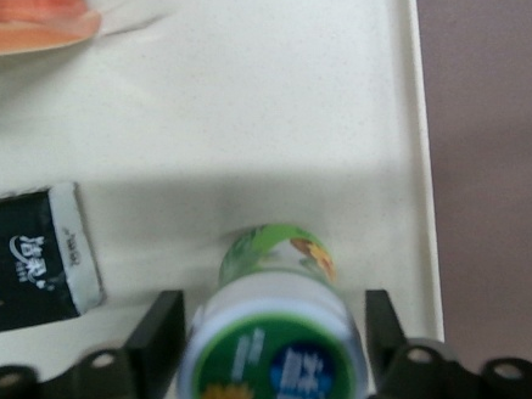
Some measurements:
Input: Give a pixel on the tray, and its distance along the optical axis in centimeters.
Output: 278,83, 20.3cm
